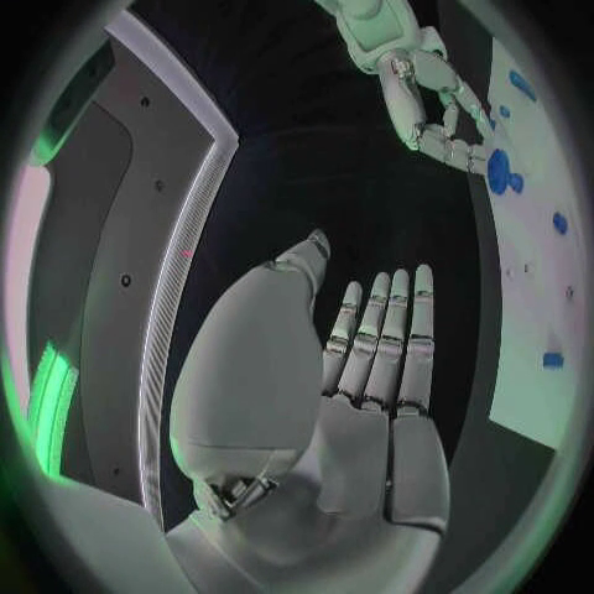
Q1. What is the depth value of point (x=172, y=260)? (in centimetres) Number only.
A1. 117.1

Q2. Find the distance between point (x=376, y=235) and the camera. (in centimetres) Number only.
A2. 61.9

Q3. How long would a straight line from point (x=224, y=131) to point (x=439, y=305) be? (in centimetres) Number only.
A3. 195.1

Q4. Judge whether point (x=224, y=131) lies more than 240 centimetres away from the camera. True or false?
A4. false

